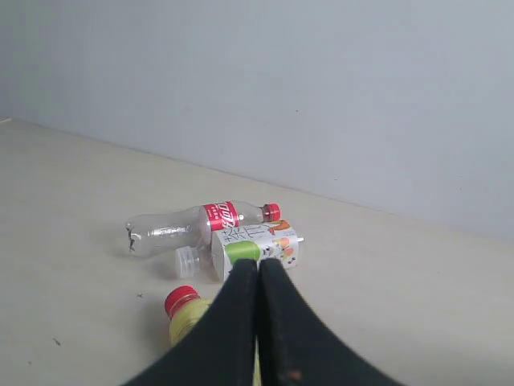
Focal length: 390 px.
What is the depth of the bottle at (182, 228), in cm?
60.6
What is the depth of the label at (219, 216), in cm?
60.5
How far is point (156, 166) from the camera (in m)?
0.842
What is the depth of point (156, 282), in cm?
53.8
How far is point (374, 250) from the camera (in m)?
0.637
